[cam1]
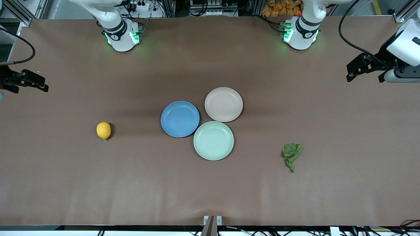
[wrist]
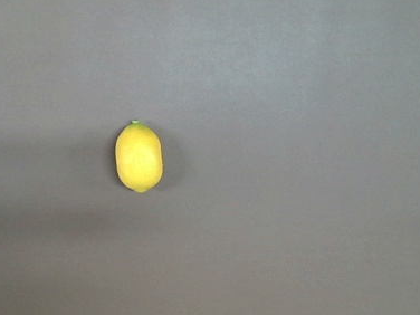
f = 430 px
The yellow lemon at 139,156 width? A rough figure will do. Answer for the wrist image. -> 0.06m.
